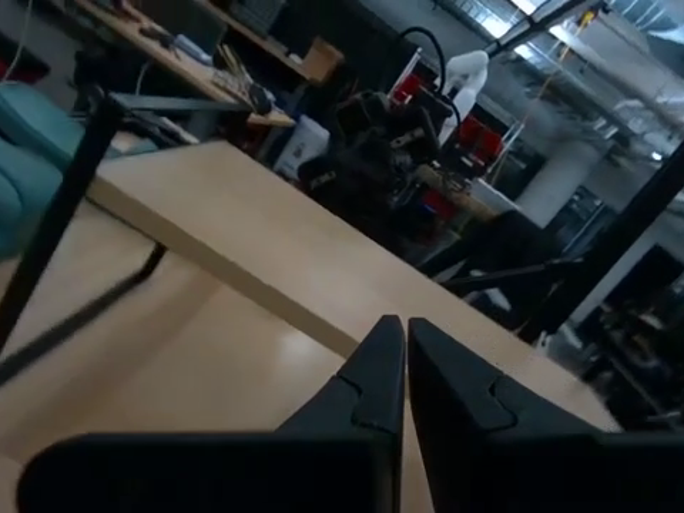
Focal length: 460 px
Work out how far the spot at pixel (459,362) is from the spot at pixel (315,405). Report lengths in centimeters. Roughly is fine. 3 cm
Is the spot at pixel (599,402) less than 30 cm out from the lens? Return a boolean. false
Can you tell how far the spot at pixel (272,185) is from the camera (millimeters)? 357 mm
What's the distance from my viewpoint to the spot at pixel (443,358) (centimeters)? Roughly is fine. 8 cm
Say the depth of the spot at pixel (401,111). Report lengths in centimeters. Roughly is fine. 58 cm
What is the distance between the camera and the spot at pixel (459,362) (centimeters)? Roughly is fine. 8 cm
